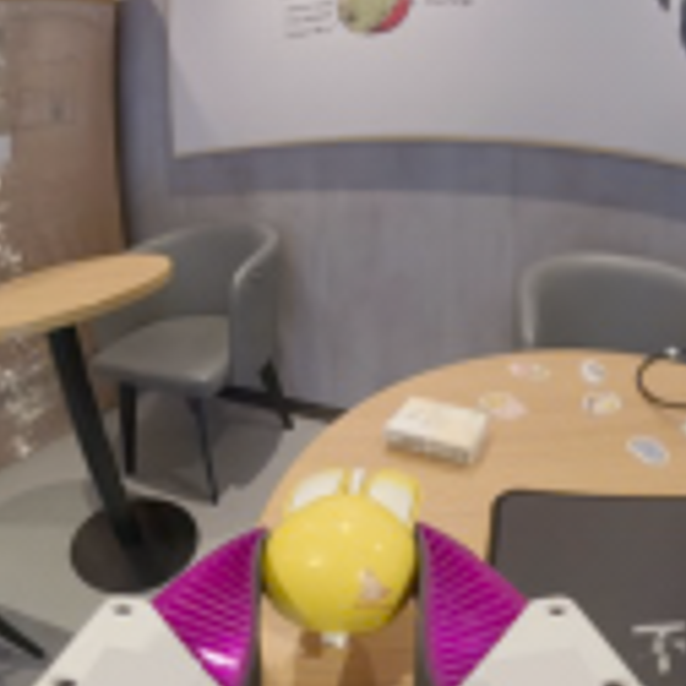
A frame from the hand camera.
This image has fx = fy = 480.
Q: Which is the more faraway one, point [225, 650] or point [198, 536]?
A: point [198, 536]
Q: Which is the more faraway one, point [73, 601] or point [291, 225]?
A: point [291, 225]
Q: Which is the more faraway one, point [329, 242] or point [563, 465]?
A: point [329, 242]
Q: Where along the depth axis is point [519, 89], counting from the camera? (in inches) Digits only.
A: 42.5
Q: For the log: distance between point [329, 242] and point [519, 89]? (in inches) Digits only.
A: 30.4
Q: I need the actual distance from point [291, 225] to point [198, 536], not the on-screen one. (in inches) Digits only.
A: 40.7
